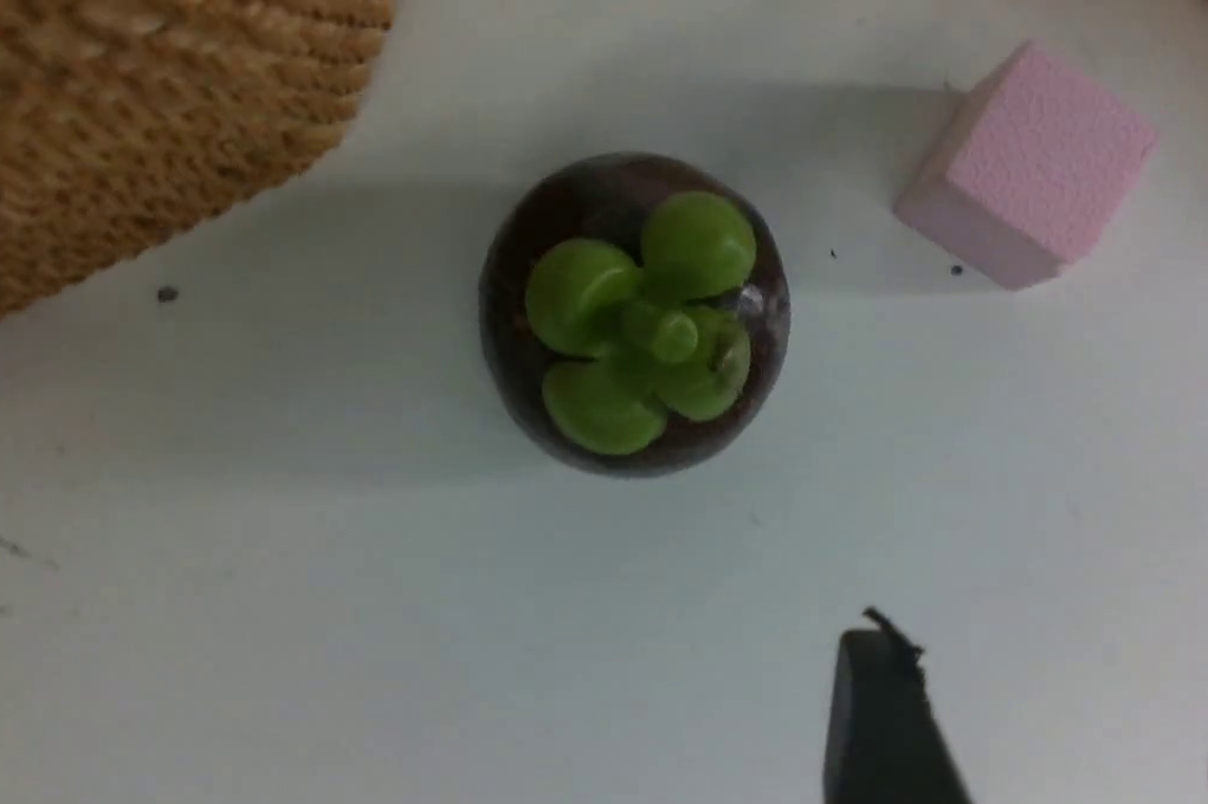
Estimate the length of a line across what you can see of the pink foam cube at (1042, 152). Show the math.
True size ≈ 4.9 cm
Endpoints: (966, 265), (1091, 81)
Size in the image = √((1091 - 966)² + (265 - 81)²) = 222 px
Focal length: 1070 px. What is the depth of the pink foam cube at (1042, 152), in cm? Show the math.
Distance from the camera = focal length · true size / size in the image = 1070 · 4.9 / 222 = 23.6 cm
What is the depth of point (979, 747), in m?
0.25
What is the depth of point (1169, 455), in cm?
26.4
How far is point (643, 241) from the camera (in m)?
0.19
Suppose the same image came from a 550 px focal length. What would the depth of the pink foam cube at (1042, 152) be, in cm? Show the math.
Distance from the camera = focal length · true size / size in the image = 550 · 4.9 / 222 = 12.1 cm
